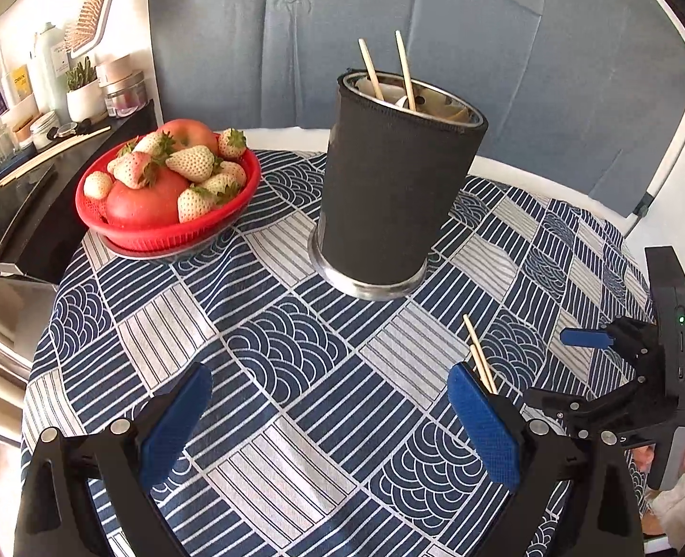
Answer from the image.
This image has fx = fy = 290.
(1) How far into the scene is the patterned cloth @ (282, 354), counting from the camera, in cm? Reply in plain English.
Solution: Approximately 21.1 cm.
(2) what's the real distance the patterned cloth @ (282, 354) to pixel (424, 68)
Report lengths in cm. Reply in plain English.
Solution: Roughly 42.0 cm in a straight line.
(3) From where this photo was taken, how far away is the black holder @ (396, 183), in cm? Reply in plain English.
Solution: That's 16.9 cm.
(4) pixel (274, 33) or pixel (492, 122) nearer to camera
Reply in plain English.
Solution: Pixel (274, 33), by the look of it.
(5) Now find how far pixel (373, 91) is from the black holder @ (396, 183). Report lengths in cm. Reply in plain English.
Solution: They're about 9.1 cm apart.
(6) camera distance: pixel (229, 314) less than pixel (424, 68)? (Y/N)
Solution: Y
(7) Camera-to-pixel (310, 304) range, in cm? Reply in plain English.
Solution: Somewhere near 23.9 cm.
